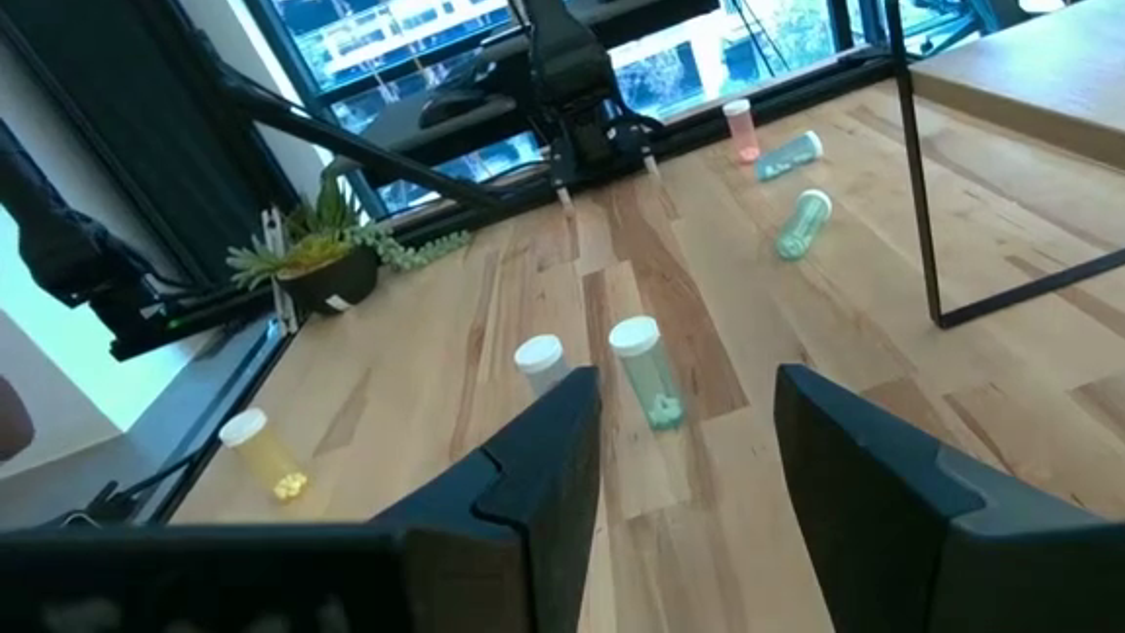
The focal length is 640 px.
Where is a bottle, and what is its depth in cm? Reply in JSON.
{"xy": [635, 342], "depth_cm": 32.8}
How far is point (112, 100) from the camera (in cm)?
236.4
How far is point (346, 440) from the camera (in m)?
0.450
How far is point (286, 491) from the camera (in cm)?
40.8
